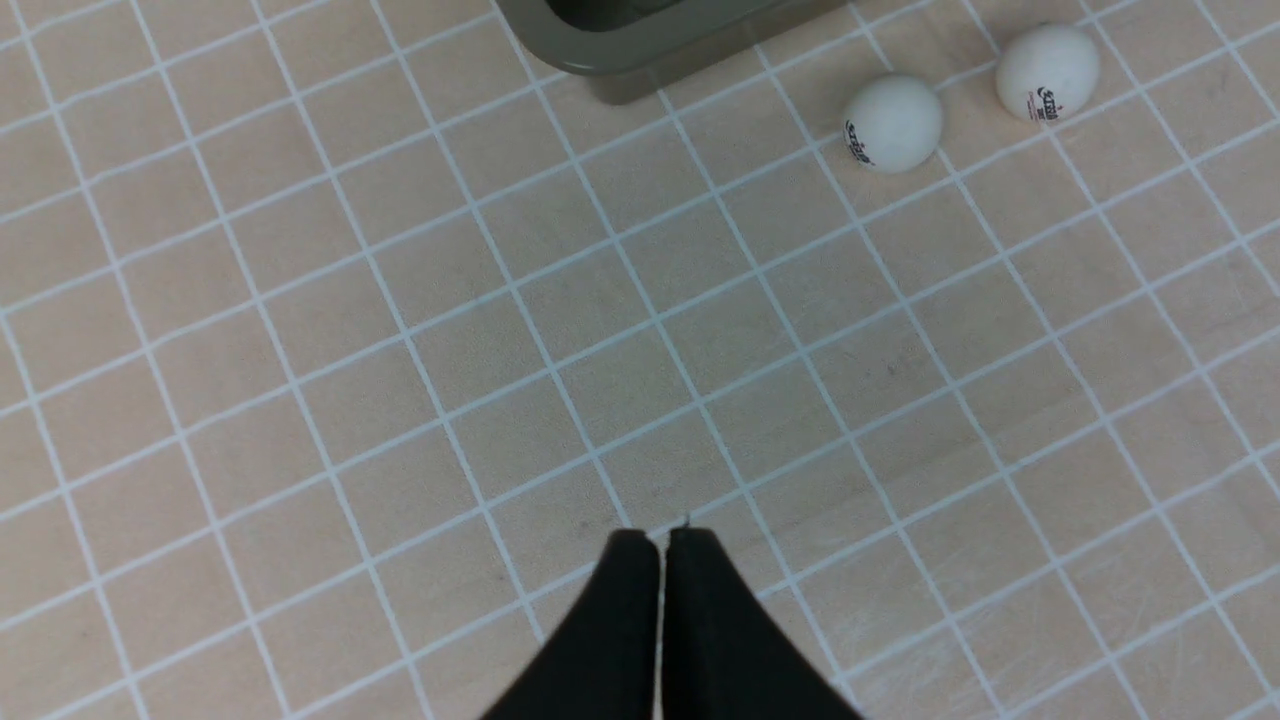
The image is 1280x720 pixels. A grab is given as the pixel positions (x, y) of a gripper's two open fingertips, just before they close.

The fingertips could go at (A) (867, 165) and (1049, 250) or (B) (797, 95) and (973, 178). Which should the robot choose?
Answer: B

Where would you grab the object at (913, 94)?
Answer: [[818, 107], [946, 175]]

